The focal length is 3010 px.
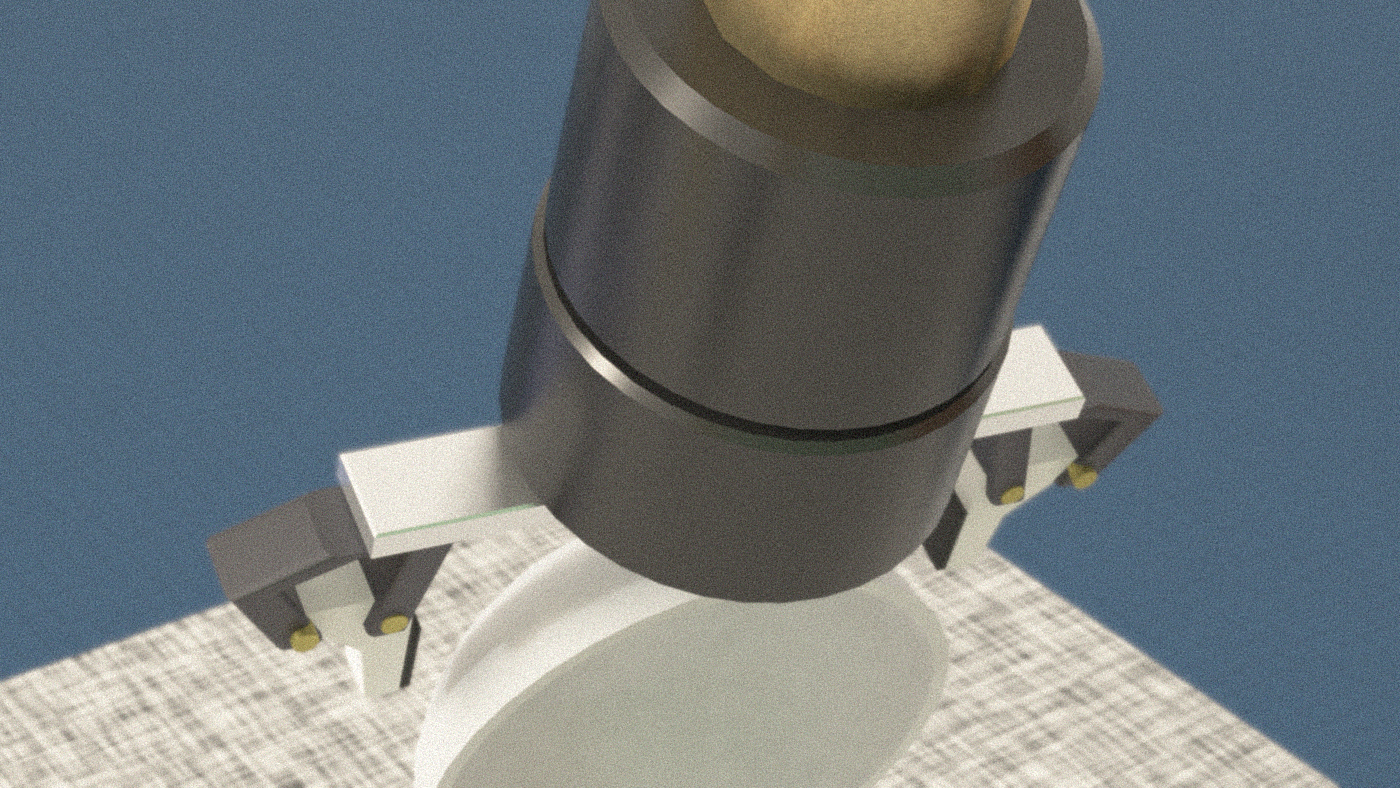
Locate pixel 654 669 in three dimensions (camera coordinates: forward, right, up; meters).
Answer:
(0.575, -0.009, -0.053)

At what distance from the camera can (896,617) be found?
1.800 ft

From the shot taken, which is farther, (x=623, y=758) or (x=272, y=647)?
(x=272, y=647)

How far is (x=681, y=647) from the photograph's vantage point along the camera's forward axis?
1.878ft

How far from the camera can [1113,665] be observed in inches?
31.33

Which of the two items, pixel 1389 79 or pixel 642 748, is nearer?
pixel 642 748

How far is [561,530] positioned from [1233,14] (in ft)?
8.084

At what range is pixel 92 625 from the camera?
2180mm

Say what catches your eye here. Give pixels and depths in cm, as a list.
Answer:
- bowl [680, 685]: 57.8 cm

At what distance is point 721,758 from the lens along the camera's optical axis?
581 millimetres

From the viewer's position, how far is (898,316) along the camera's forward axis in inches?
16.74

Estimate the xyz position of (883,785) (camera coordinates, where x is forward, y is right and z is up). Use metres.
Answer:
(0.750, 0.046, -0.097)

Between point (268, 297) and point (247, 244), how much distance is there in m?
0.111

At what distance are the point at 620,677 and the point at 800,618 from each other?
0.036 m

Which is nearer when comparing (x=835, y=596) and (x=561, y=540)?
(x=835, y=596)

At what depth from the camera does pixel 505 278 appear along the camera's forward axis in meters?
2.666

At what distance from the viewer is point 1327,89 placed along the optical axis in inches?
119.13

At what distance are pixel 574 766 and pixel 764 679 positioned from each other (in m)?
0.040
